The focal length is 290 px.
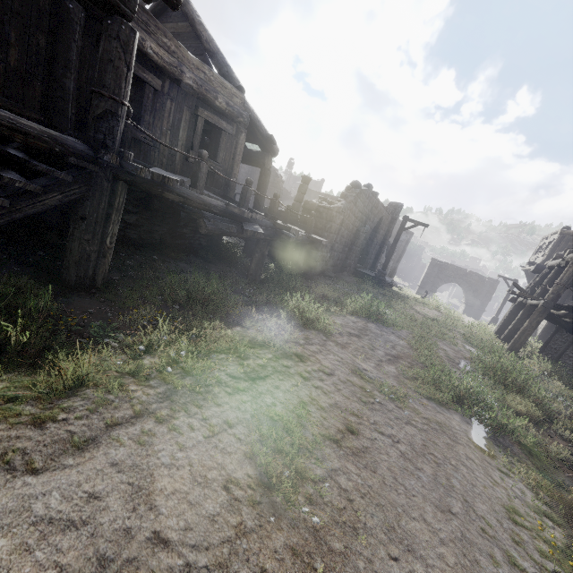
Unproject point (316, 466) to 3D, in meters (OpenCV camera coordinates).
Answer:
(0.28, 1.67, 2.66)

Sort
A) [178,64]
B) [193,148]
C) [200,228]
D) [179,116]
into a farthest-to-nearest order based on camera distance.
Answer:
[193,148] → [179,116] → [178,64] → [200,228]

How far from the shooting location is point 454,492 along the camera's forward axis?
289cm

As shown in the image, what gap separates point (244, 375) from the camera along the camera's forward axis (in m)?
3.61

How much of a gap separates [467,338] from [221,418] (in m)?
10.7

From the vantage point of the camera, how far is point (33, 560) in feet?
4.65

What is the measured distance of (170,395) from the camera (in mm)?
2844

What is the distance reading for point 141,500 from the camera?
1.85 meters

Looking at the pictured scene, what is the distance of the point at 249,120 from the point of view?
9.03 m

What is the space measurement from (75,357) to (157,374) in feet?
2.80

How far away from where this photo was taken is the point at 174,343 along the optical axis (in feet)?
12.8

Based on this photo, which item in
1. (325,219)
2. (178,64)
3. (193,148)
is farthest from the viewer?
(325,219)

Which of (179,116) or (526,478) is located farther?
(179,116)

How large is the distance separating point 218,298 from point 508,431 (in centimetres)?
564

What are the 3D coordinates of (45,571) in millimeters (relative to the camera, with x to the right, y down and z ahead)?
(-1175, 1389, 1396)

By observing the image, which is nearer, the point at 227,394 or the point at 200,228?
the point at 227,394

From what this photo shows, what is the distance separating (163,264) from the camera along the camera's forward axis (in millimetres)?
6855

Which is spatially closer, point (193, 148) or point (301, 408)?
point (301, 408)

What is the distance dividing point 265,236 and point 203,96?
3.98 meters

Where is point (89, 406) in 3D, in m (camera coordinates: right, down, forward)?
(-1.62, 0.99, 2.36)

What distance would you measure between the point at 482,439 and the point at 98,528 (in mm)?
4712

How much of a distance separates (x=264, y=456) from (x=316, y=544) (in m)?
0.74

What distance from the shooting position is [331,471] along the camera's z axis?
265 cm
